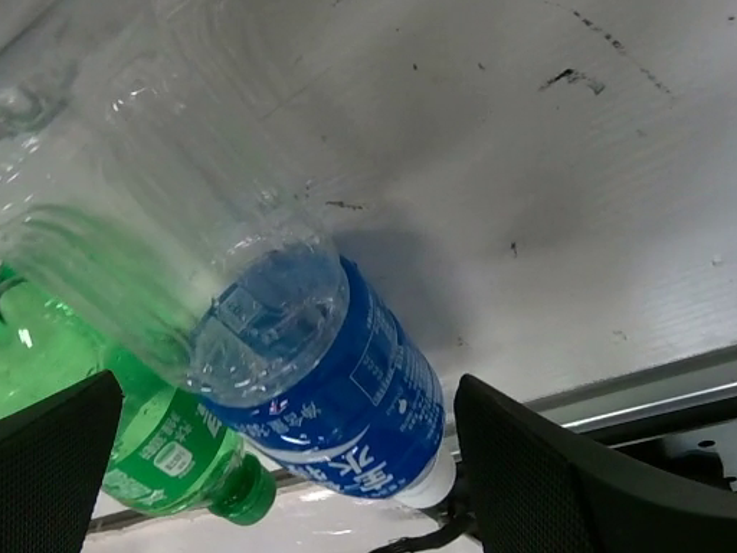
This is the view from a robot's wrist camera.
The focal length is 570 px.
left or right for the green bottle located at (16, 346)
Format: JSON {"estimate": "left"}
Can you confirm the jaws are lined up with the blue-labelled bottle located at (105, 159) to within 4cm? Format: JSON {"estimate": false}
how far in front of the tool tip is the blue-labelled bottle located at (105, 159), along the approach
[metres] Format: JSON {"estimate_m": 0.065}
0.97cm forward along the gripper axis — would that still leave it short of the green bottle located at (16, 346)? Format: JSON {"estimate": true}
